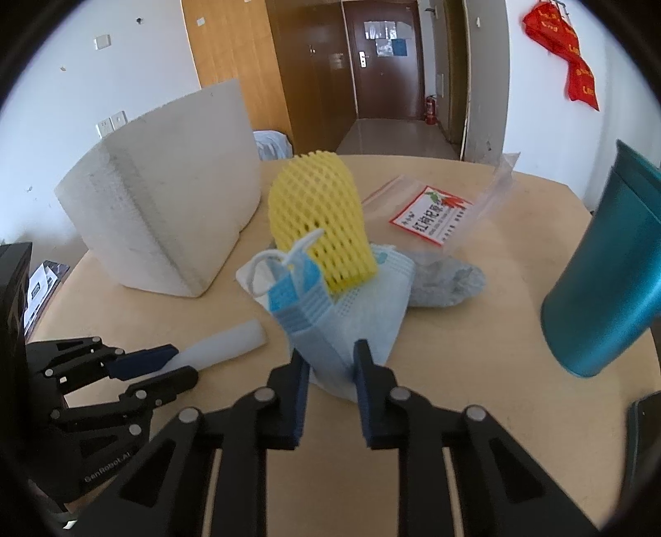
* **nearest pick (the surface at (139, 180), the surface at (197, 292)):** surface at (139, 180)
* **deeper object, the surface at (503, 164) vs the surface at (246, 407):** surface at (503, 164)
* **camera depth of the surface at (162, 434) (metres):** 0.05
* **the surface at (475, 229) distance from viewpoint (metres):** 0.22
* **the surface at (398, 86) distance from viewpoint (metres):** 2.70
